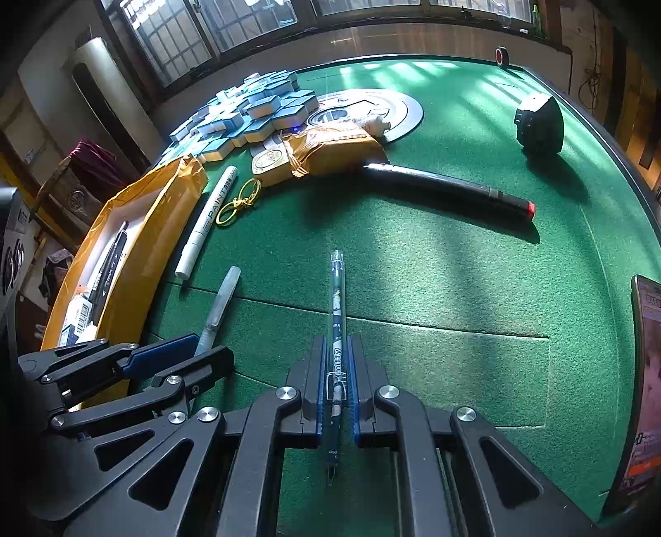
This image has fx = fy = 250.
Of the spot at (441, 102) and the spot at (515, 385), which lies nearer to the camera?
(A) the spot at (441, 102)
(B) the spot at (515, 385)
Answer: (B) the spot at (515, 385)
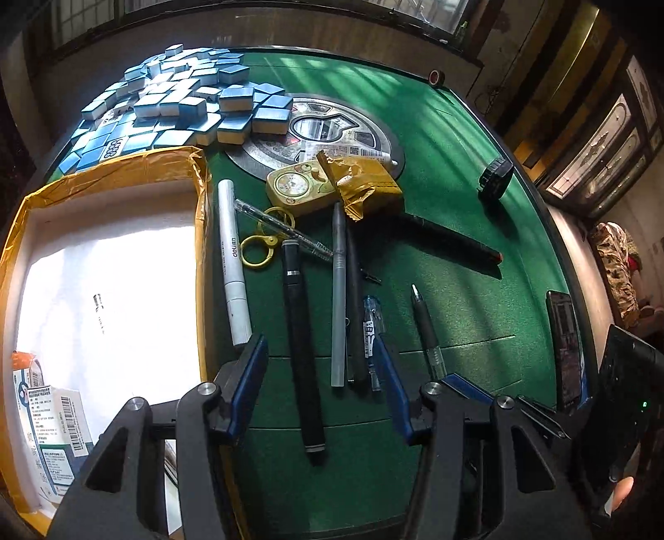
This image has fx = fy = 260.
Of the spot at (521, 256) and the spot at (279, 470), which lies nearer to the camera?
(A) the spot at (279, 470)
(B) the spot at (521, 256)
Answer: (A) the spot at (279, 470)
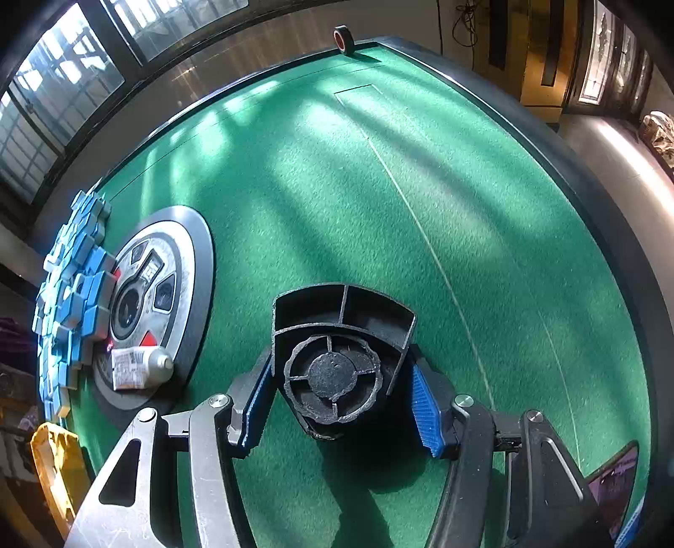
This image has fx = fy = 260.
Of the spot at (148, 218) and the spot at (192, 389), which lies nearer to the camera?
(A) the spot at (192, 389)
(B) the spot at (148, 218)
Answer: (A) the spot at (192, 389)
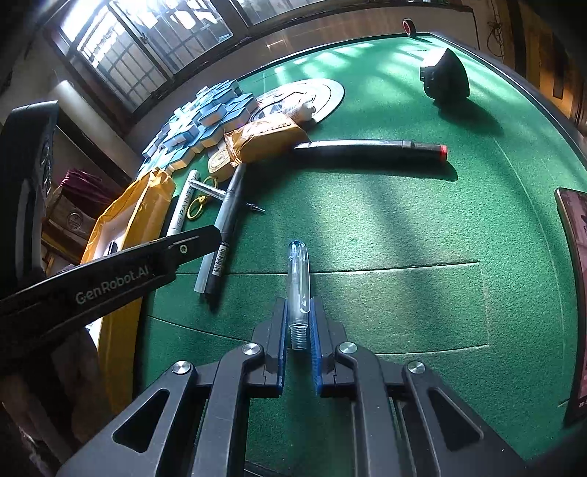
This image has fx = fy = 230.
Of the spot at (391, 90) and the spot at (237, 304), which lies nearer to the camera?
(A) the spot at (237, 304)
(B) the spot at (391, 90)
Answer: (A) the spot at (237, 304)
